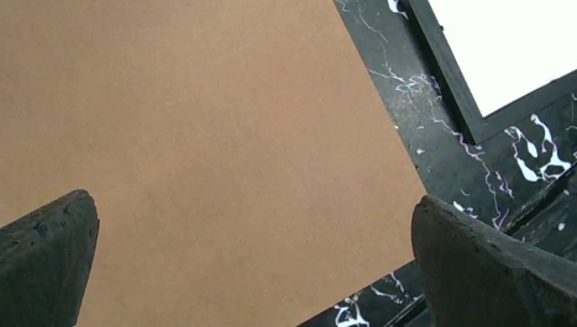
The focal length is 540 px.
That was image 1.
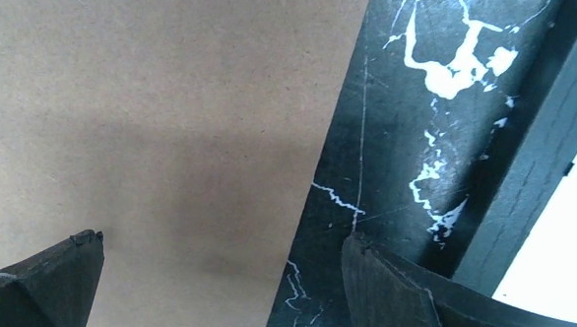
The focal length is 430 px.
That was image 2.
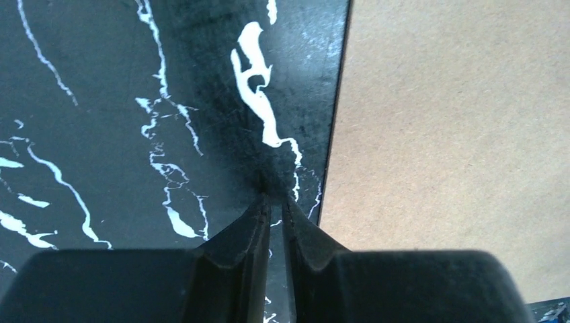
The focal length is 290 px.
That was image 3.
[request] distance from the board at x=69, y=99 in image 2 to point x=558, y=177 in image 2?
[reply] 15.5 cm.
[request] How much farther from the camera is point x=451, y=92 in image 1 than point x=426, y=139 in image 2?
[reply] 29.1 cm.
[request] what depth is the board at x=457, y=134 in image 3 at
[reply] 14.1 cm.
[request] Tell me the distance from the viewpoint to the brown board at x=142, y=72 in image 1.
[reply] 39.4 cm.
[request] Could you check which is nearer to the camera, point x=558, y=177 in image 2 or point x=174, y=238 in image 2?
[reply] Point x=558, y=177 in image 2.
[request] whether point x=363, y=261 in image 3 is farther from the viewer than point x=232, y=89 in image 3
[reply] No.
